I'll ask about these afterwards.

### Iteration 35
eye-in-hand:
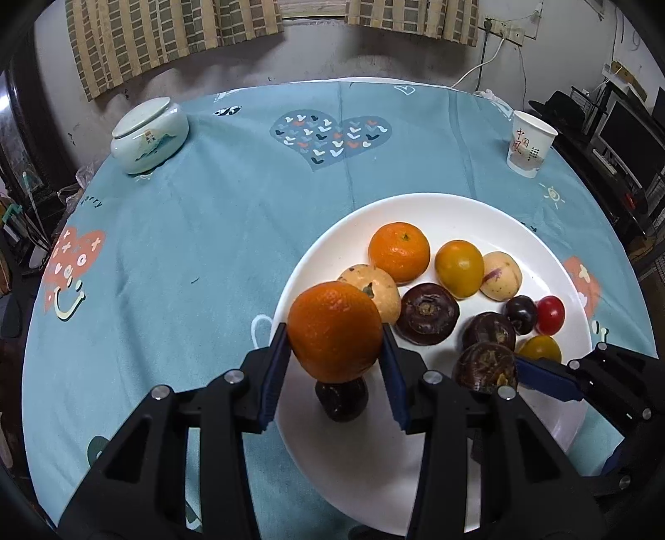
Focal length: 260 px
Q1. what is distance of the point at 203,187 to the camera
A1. 256 mm


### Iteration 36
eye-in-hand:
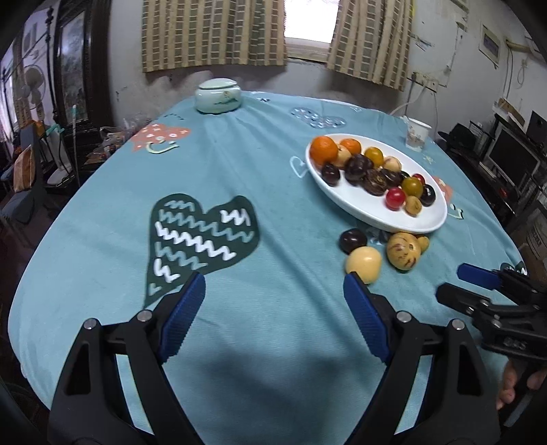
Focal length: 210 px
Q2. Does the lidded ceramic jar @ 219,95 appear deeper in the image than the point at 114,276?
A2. Yes

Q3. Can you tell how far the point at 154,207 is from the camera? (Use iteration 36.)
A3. 247 mm

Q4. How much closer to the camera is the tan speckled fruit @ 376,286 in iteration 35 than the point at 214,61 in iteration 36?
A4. 690 mm

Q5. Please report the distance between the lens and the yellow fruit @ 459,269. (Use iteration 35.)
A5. 161 mm

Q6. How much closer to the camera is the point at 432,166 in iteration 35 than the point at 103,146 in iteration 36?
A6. 630 mm

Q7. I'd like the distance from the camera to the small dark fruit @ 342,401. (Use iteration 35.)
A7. 124 mm

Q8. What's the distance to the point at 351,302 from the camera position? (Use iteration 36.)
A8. 101 mm

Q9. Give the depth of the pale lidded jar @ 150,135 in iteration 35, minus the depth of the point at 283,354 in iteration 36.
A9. 107 mm

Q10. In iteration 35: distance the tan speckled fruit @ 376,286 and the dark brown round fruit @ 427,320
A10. 40 mm

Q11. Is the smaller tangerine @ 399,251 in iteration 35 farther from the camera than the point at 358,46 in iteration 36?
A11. No

